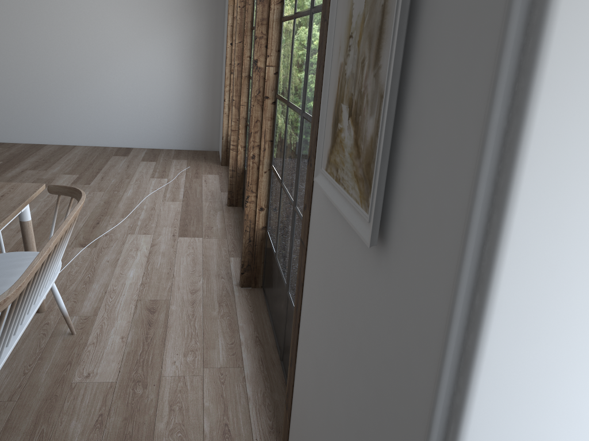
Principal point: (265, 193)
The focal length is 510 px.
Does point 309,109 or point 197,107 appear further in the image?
point 197,107

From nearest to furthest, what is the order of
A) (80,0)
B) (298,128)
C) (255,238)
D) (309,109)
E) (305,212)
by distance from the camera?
1. (305,212)
2. (309,109)
3. (298,128)
4. (255,238)
5. (80,0)

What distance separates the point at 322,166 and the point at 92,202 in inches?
163

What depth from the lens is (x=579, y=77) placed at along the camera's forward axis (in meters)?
0.50

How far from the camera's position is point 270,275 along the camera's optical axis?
308 cm

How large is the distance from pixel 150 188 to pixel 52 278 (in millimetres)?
3215

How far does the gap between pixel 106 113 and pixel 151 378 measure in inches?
220

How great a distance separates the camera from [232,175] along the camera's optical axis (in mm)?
4990

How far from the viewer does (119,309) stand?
9.86 ft

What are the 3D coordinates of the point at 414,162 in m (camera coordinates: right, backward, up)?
(0.22, -0.73, 0.04)

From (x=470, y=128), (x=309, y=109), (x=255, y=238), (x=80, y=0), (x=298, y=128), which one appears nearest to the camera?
(x=470, y=128)

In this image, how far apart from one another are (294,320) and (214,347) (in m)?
1.27

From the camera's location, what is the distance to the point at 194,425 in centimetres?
213

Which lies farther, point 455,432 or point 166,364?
point 166,364

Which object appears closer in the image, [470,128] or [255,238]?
[470,128]

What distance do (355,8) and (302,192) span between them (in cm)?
130

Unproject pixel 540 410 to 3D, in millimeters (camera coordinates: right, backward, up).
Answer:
(330, -609, -261)

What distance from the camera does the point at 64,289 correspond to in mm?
3193

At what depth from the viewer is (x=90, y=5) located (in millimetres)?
6889

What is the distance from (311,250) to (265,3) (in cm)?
198

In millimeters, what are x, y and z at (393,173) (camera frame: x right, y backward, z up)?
(204, -811, 32)

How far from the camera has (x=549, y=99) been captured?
19.6 inches

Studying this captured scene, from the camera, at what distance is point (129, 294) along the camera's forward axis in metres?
3.19
